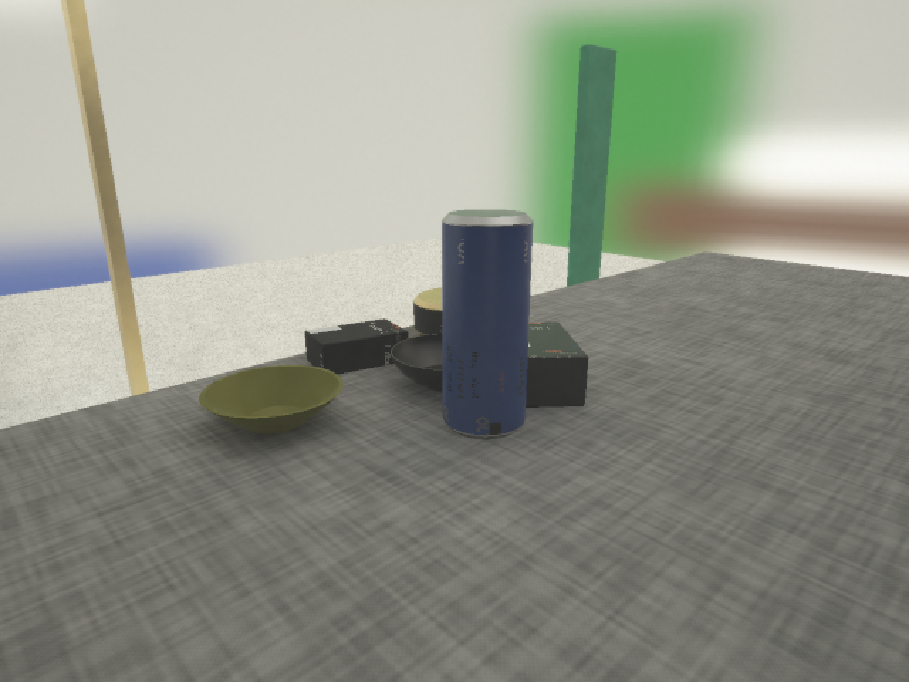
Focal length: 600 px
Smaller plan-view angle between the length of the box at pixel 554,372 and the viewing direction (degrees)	4 deg
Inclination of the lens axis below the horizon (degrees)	18 deg
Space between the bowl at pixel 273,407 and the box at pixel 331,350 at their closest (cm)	3 cm
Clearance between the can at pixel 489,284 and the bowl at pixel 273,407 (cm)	6 cm
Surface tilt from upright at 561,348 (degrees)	90 deg
